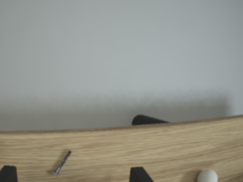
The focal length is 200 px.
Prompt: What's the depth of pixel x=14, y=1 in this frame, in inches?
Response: 33.9

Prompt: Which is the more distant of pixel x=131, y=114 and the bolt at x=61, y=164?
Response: pixel x=131, y=114

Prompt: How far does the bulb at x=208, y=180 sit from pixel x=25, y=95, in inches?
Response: 34.0

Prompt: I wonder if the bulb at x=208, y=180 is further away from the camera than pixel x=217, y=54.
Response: Nope.

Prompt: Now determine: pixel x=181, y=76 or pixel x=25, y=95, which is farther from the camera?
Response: pixel x=181, y=76

